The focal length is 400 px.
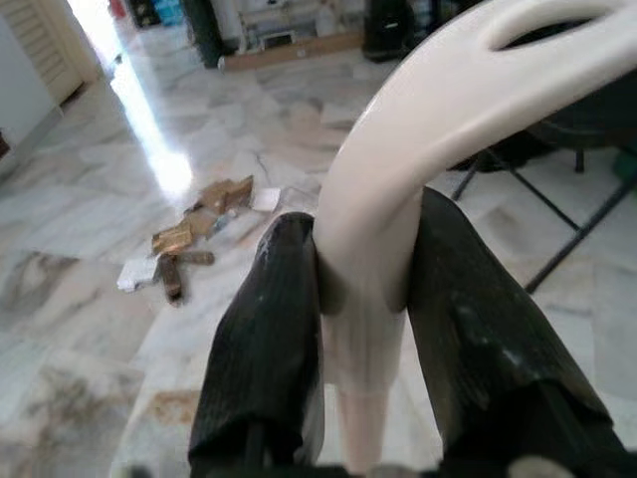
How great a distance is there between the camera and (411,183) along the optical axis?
61 millimetres

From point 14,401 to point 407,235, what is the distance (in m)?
1.251

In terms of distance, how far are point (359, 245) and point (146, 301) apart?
1.225 m

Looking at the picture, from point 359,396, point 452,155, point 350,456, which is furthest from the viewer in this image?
point 350,456

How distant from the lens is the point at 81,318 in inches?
45.42

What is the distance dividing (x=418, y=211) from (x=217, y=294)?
1.132 metres

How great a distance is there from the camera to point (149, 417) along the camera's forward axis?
35.22 inches

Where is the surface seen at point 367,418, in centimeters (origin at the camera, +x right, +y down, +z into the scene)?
(1.4, 5.7, 12.3)

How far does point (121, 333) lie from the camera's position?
1088 mm

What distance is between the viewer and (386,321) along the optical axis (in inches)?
3.47

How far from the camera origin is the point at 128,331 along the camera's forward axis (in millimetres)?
1090

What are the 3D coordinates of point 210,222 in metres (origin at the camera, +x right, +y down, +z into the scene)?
(-0.378, -0.039, 1.374)

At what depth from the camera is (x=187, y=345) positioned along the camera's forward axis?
3.368 feet

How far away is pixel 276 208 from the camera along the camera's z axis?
55.75 inches

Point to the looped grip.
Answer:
(398, 169)

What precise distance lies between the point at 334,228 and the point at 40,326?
4.534 feet

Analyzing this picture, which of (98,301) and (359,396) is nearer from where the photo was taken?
(359,396)

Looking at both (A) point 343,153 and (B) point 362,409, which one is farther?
(B) point 362,409
